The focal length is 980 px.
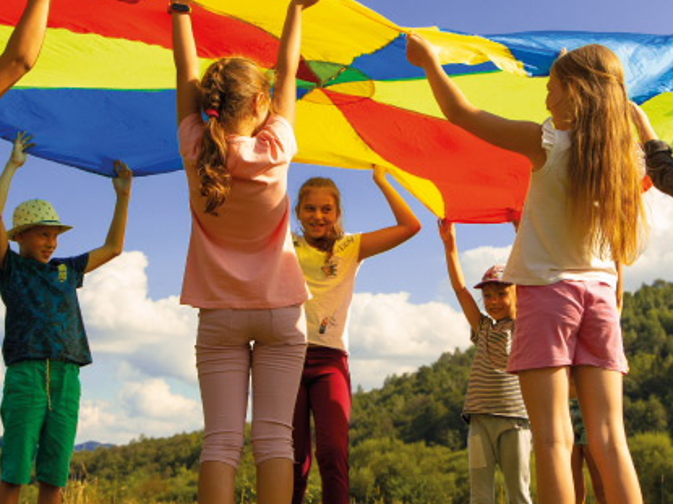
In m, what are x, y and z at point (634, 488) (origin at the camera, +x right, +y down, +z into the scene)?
(0.94, 0.75, 3.13)

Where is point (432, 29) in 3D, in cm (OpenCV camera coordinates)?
(48, -112, 490)

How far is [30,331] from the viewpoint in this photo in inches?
182

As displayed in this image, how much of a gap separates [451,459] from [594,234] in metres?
24.1

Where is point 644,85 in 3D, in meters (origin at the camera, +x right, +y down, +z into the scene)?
(1.47, -0.80, 4.66)

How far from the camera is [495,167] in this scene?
5744mm

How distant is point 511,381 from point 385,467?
69.2 ft

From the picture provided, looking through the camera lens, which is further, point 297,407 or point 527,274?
point 297,407

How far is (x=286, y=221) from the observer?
3.36m

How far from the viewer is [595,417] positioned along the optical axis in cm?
315

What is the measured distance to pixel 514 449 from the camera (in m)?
4.74

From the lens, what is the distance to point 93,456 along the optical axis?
30633 millimetres

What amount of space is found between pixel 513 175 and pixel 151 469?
68.7 feet

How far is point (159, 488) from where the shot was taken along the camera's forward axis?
48.1 feet

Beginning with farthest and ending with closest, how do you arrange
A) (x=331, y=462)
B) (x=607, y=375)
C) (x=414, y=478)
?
1. (x=414, y=478)
2. (x=331, y=462)
3. (x=607, y=375)

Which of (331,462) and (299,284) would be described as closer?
(299,284)

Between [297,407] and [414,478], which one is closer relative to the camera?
[297,407]

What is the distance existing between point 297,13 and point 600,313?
4.88ft

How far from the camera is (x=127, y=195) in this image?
199 inches

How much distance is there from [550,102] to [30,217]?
2669 millimetres

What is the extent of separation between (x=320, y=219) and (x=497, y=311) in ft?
3.66

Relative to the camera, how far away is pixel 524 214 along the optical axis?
3371mm

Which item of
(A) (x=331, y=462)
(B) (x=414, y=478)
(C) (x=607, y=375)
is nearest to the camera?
(C) (x=607, y=375)
